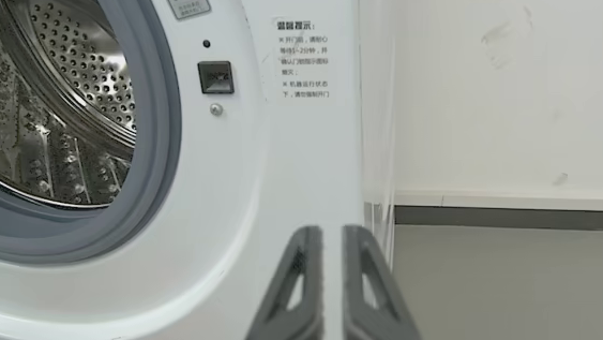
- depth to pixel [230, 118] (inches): 14.8
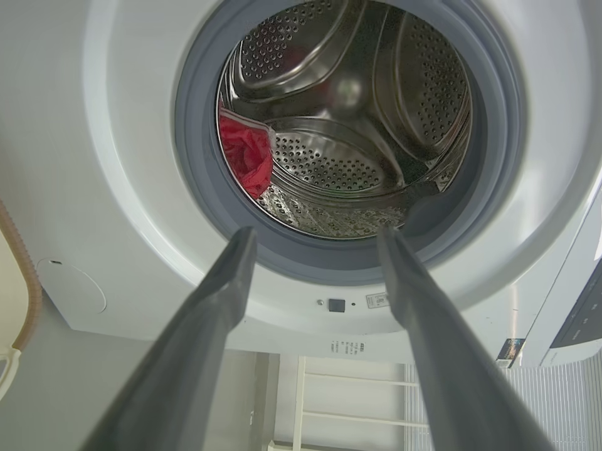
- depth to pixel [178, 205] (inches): 15.0
